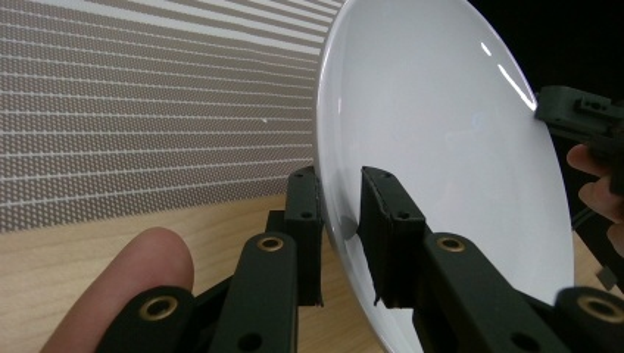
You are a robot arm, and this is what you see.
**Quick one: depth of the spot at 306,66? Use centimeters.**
Approx. 31.2 centimeters.

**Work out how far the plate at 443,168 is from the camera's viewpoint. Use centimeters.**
Approx. 19.1 centimeters.

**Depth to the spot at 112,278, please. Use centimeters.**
Approx. 6.2 centimeters.

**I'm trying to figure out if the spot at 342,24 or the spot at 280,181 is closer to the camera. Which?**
The spot at 342,24.

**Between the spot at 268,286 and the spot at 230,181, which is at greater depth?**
The spot at 230,181.

